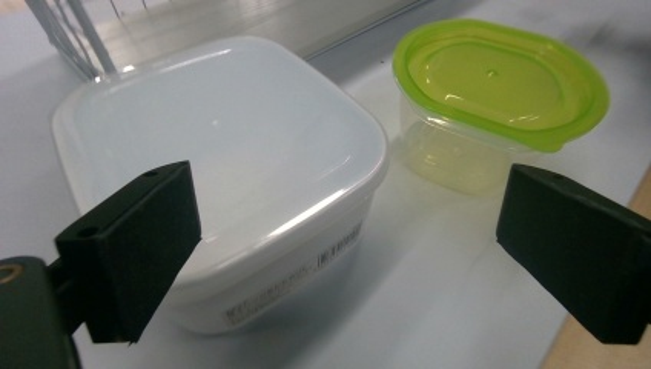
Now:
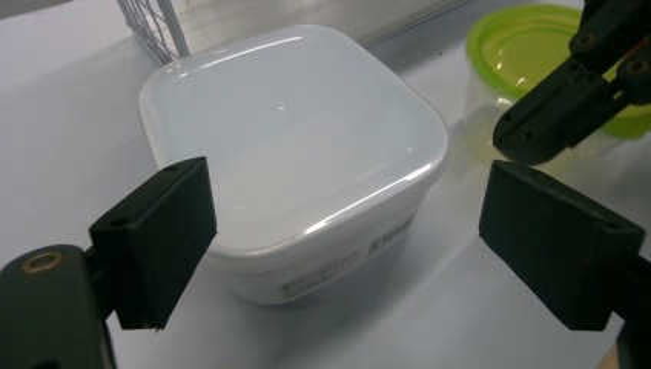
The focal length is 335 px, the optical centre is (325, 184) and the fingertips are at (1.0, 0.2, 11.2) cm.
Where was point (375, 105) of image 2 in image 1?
[313, 115]
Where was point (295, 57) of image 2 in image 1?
[229, 70]
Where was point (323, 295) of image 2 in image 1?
[270, 318]
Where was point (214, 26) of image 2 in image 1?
[149, 42]
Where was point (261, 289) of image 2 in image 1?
[205, 318]
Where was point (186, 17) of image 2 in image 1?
[118, 34]
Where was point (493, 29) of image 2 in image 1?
[419, 45]
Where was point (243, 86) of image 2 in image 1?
[173, 102]
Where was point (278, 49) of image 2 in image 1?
[211, 63]
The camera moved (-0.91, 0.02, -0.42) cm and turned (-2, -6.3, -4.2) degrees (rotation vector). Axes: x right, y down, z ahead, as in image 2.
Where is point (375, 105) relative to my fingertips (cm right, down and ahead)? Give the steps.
Same point in image 1: (313, 115)
Lens distortion: small
With the camera's turn undone = (313, 115) rotated by (2, 6.3, 4.2) degrees = (355, 103)
Disparity in x = 355 − 375 = -20 px
Pixels from centre = 355 − 325 = 30 px
Depth = (focal length × move right − pixels from centre × move ahead) / disparity = (335 × (-0.91) − 30 × (-0.42)) / (-20) = (-304.85 − (-12.6)) / (-20) = -292.25 / (-20) = 14.6 cm
Right of the camera = (x − centre x) × depth / focal length = (375 − 325) × 14.6 / 335 = 2.2 cm
Down from the camera = (y − centre y) × depth / focal length = (105 − 184) × 14.6 / 335 = -3.4 cm
From the fingertips = (right, down, depth) − fingertips = (2.2, -3.4, 14.6) − (1.0, 0.2, 11.2) = (1.2, -3.6, 3.4) cm
Between the fingers? no
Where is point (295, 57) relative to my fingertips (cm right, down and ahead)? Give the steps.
Same point in image 1: (229, 70)
Lens distortion: small
With the camera's turn undone = (229, 70) rotated by (2, 6.3, 4.2) degrees = (276, 54)
Disparity in x = 276 − 295 = -19 px
Pixels from centre = 276 − 325 = -49 px
Depth = (focal length × move right − pixels from centre × move ahead) / disparity = (335 × (-0.91) − (-49) × (-0.42)) / (-19) = (-304.85 − 20.58) / (-19) = -325.43 / (-19) = 17.1 cm
Right of the camera = (x − centre x) × depth / focal length = (295 − 325) × 17.1 / 335 = -1.5 cm
Down from the camera = (y − centre y) × depth / focal length = (57 − 184) × 17.1 / 335 = -6.5 cm
From the fingertips = (right, down, depth) − fingertips = (-1.5, -6.5, 17.1) − (1.0, 0.2, 11.2) = (-2.5, -6.7, 5.9) cm
Between the fingers? no
